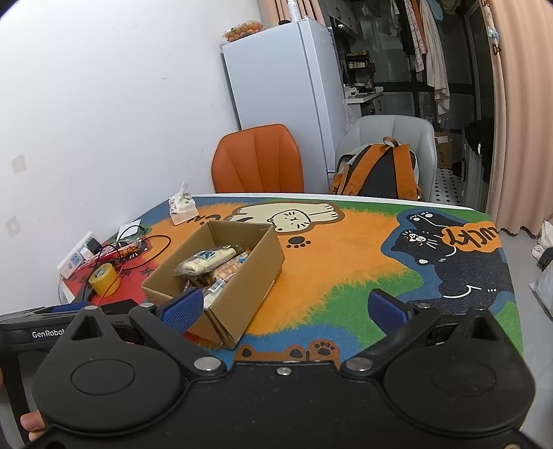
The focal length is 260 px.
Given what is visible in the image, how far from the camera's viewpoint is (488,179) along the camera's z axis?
53.26 inches

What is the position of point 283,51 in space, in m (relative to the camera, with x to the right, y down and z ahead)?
(0.000, -0.888, 1.086)

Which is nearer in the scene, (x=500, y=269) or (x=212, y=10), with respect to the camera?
(x=500, y=269)

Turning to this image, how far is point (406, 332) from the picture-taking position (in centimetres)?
7.0

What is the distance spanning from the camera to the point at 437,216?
1.786 feet

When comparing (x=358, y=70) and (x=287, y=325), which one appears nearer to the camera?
(x=287, y=325)

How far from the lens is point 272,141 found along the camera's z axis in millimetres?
1293

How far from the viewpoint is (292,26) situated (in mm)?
994

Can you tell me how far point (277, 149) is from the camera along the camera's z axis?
1.288m

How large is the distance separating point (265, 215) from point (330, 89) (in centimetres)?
93.3

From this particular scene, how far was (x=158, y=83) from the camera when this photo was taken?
944mm

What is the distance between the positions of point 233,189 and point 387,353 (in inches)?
52.96

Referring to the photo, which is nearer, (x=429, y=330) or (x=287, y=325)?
(x=429, y=330)

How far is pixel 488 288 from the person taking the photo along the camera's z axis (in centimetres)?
32.9

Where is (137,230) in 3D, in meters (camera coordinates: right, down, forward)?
(-0.528, 0.012, 0.829)

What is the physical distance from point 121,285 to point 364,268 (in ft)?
1.889

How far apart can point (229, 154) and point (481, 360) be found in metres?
1.393

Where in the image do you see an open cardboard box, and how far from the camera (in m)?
[256, 273], 0.395 m

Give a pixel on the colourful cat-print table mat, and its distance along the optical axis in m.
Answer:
[346,263], 0.483 m
